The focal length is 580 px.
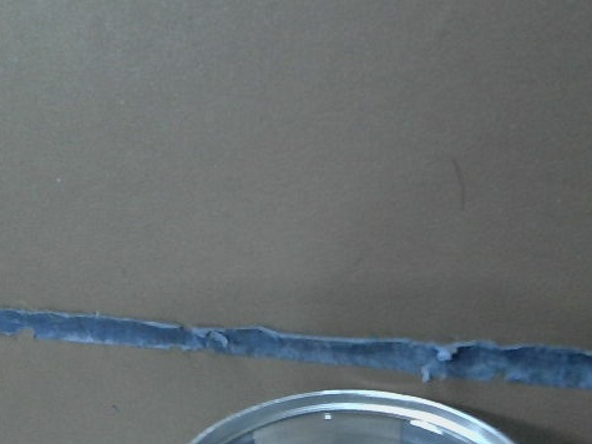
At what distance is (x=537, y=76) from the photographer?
122mm

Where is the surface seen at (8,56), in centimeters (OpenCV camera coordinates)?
(-8.0, -4.6, 16.6)

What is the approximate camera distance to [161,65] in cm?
15.1

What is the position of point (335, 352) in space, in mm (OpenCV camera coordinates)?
(10, 34, 148)

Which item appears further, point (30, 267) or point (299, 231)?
point (30, 267)

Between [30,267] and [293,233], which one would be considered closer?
[293,233]

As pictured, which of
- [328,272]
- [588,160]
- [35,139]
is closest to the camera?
[588,160]

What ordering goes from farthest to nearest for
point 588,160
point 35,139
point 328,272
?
point 35,139
point 328,272
point 588,160

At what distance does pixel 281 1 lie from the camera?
0.450ft

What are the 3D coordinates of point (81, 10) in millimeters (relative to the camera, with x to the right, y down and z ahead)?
(-56, -55, 155)

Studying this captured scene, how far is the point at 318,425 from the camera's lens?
0.15 meters

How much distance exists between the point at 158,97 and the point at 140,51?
12 millimetres

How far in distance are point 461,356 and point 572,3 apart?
80 mm

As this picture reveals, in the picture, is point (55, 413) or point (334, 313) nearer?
point (334, 313)

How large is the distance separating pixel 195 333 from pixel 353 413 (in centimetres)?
4.9

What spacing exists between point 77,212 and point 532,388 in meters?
0.13

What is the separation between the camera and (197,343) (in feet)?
0.53

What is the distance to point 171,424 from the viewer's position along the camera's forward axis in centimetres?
17.0

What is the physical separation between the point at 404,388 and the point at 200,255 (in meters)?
0.06

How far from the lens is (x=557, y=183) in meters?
0.12

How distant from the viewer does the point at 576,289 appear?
0.415 feet

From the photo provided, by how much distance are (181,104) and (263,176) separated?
2.9 centimetres

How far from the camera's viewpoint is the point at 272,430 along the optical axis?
5.85 inches
